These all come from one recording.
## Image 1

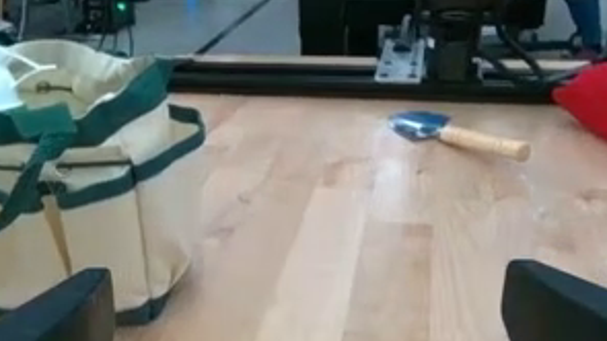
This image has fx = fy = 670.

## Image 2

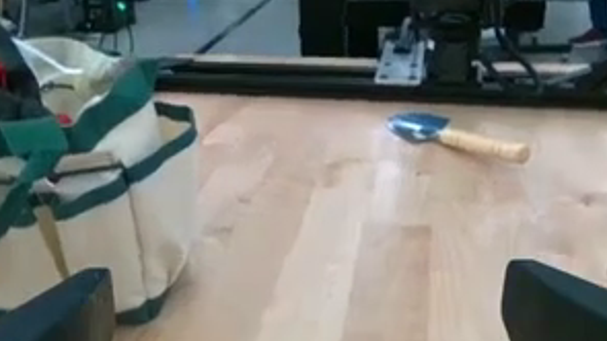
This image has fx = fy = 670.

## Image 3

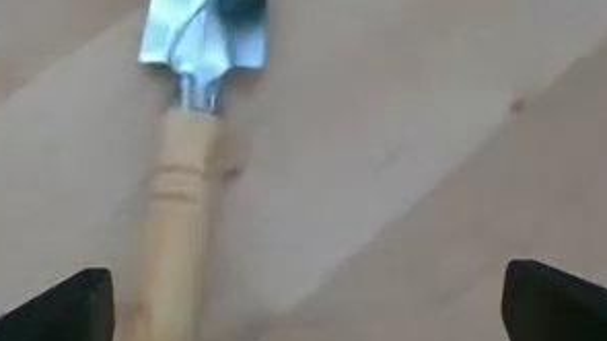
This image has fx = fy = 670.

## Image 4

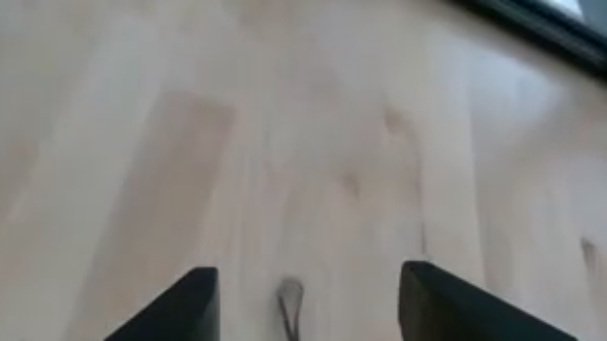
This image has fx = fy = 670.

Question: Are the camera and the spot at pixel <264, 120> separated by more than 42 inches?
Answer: No.

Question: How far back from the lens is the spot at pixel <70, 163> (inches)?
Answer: 13.4

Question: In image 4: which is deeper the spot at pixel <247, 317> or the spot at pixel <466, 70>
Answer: spot at pixel <466, 70>

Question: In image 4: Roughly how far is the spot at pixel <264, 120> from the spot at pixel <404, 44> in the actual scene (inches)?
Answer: 7.7

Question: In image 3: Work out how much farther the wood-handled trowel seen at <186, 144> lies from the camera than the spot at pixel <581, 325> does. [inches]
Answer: 3.5

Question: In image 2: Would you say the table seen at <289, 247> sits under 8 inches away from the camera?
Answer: No.

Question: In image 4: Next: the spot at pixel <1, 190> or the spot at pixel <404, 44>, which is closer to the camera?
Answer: spot at pixel <1, 190>

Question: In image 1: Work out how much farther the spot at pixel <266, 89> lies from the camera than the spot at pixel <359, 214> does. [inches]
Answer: 10.9

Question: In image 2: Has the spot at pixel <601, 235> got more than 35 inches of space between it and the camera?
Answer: No.

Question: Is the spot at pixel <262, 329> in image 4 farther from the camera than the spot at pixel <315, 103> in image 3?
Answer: Yes.

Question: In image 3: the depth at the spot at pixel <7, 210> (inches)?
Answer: 6.5

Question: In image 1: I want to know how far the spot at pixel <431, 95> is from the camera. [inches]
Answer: 29.2

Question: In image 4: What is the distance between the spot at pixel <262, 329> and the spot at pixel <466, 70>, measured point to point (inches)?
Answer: 13.8

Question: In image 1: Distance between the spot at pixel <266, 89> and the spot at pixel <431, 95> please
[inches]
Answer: 7.4

